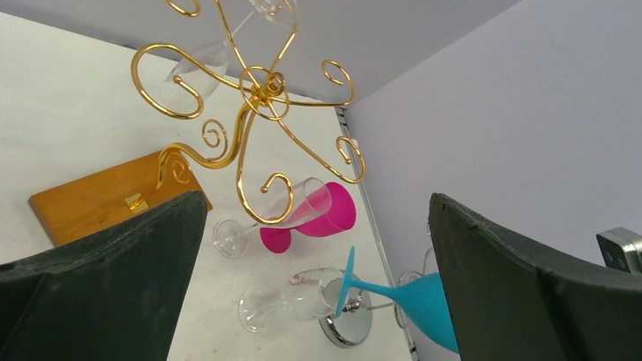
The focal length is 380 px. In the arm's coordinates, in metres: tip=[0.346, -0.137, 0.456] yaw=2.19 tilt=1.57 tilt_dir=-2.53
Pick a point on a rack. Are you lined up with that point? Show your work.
Rack: at (259, 94)
Going straight down, the gripper lands at: (13, 354)
Error right in the picture ≈ 0.038 m
Error up in the picture ≈ 0.184 m
Picture right, in the arm's axes = (cos(yaw), sin(yaw)) = (cos(2.19), sin(2.19)) = (-0.580, 0.814)
Picture up, in the arm's axes = (-sin(yaw), cos(yaw)) = (-0.814, -0.580)
Move = error right × picture right + error up × picture up = 0.038 × (-0.580, 0.814) + 0.184 × (-0.814, -0.580) = (-0.172, -0.076) m
New position = tip + move = (0.346, -0.137) + (-0.172, -0.076) = (0.174, -0.213) m
Distance to move = √((-0.172)² + (-0.076)²) = 0.188 m
Lined up (within 0.02 m)? 0.188 ≥ 0.02, so no
